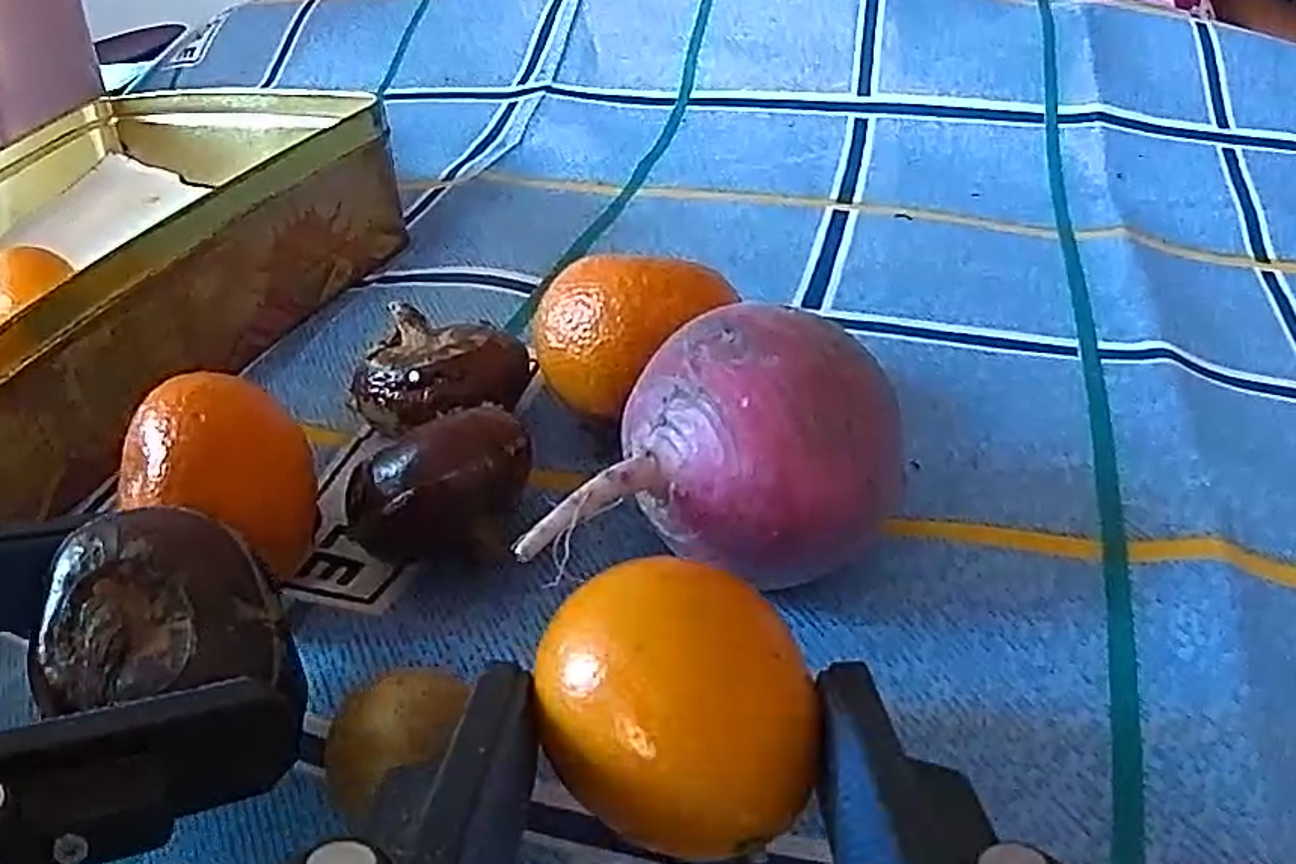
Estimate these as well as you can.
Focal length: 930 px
If a divider were set up midway between the smooth orange at pixel <676, 694> and the dark shrivelled fruit at pixel <157, 599>, which compartment would the smooth orange at pixel <676, 694> end up in, from the camera's view: left or right?
right

Asked to hand over the right-hand one of the two as seen in the picture, which would you give, the smooth orange at pixel <676, 694> or the dark shrivelled fruit at pixel <157, 599>?
the smooth orange

